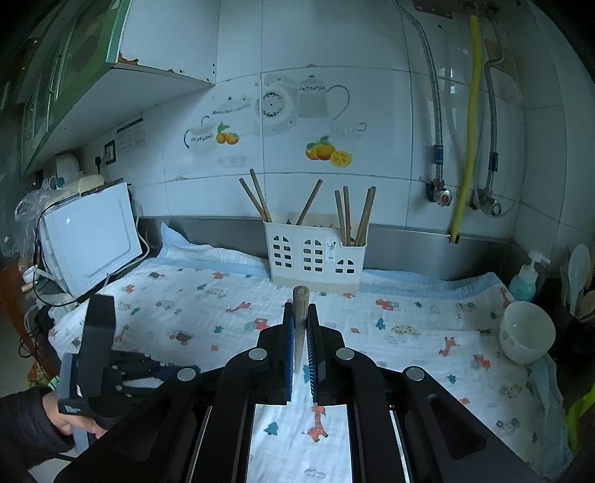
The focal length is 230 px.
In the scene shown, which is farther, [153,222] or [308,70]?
[153,222]

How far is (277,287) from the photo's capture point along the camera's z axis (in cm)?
48.2

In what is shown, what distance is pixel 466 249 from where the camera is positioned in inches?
17.06

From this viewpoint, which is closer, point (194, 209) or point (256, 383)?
point (256, 383)

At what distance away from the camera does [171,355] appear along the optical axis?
0.983 feet

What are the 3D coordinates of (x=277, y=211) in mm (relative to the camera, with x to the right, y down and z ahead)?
(-45, -97, 542)

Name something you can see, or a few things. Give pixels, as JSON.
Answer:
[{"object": "chopstick", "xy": [299, 297]}, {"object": "white bowl", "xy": [526, 331]}, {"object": "white appliance", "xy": [89, 237]}, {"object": "soap bottle", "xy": [523, 282]}]

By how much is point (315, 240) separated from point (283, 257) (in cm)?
7.9

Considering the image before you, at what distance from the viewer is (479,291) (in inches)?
14.47

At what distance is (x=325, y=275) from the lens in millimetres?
445

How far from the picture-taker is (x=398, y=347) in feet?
1.022

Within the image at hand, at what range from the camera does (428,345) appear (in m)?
0.305

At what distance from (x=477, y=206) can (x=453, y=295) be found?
212 millimetres

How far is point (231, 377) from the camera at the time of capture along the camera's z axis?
0.061m

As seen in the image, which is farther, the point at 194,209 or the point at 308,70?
the point at 194,209

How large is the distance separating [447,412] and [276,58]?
596mm

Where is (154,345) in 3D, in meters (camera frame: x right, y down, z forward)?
(-0.244, 0.159, 0.313)

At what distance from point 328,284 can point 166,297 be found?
353 millimetres
